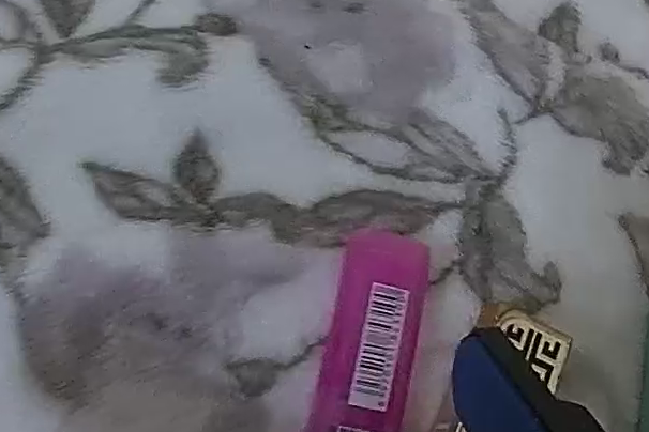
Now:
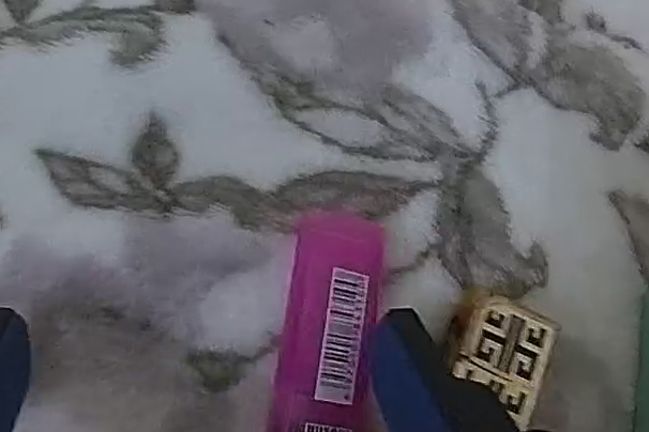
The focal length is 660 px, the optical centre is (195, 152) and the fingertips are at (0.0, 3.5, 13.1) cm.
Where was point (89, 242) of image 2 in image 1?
[134, 253]
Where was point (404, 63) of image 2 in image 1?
[431, 89]
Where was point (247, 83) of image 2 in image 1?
[286, 105]
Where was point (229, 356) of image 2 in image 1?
[265, 364]
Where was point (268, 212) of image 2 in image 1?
[303, 227]
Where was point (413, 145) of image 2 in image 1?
[439, 167]
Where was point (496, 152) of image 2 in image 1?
[515, 176]
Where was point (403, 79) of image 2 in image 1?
[429, 104]
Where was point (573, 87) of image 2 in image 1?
[587, 115]
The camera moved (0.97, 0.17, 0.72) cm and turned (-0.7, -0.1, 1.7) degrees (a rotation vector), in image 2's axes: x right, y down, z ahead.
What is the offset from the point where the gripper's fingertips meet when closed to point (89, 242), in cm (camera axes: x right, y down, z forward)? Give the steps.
In image 1: (134, 253)
Lens distortion: small
Without the rotation = (134, 253) rotated by (0.7, 0.1, -1.7) degrees = (138, 246)
Shift in x = 138 - 89 = 49 px
Pixels from centre = 138 - 195 = -57 px
Depth = (focal length * move right - pixels from centre * move ahead) / shift = (660 * 0.97 - (-57) * 0.72) / 49 = (640.2 - (-41.04)) / 49 = 681.24 / 49 = 13.9 cm
Right of the camera = (x - centre x) * depth / focal length = (89 - 195) * 13.9 / 660 = -2.2 cm
Down from the camera = (y - centre y) * depth / focal length = (242 - 152) * 13.9 / 660 = 1.9 cm
Offset = (right, down, depth) - fingertips = (-2.2, 1.9, 13.9) - (0.0, 3.5, 13.1) = (-2.2, -1.6, 0.8) cm
Between the fingers? maybe
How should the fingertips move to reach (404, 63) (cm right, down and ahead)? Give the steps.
In image 1: (431, 89)
Lens distortion: too large to triangulate
Depth ~ 15.9 cm
Right of the camera ~ 5.3 cm
Down from the camera ~ -2.2 cm
Offset = (right, down, depth) - fingertips = (5.3, -2.2, 15.9) - (0.0, 3.5, 13.1) = (5.3, -5.7, 2.8) cm
Between the fingers? no
